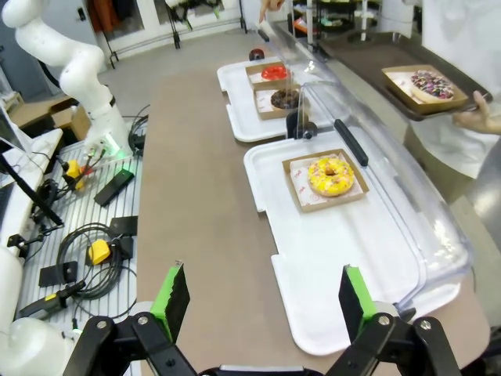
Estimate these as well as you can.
**Question:** I'm wondering whether the yellow donut is less wide than 200 millimeters. (Y/N)
**Answer:** Y

**Question:** What is the distance between the camera and the yellow donut? Tell me briefly.
**Answer:** It's roughly 552 millimeters from the lens.

**Question:** What's the depth to the cardboard box at (x=324, y=201)? Tell me briefly.
**Answer:** It's 549 millimeters away.

**Question:** how far apart the yellow donut at (x=331, y=178) and the cardboard box at (x=324, y=201)
Tell me briefly.
**Answer:** I get 49 millimeters.

